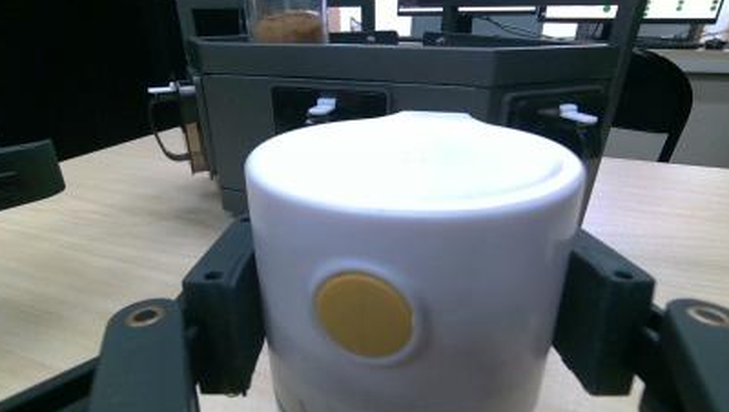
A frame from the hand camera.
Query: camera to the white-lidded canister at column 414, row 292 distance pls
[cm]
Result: Roughly 5.9 cm.
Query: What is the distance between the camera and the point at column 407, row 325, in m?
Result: 0.061 m.
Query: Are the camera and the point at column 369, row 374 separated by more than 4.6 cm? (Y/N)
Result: Y
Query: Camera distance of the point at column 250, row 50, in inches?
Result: Roughly 10.8 in.
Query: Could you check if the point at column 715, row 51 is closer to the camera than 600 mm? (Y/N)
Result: N
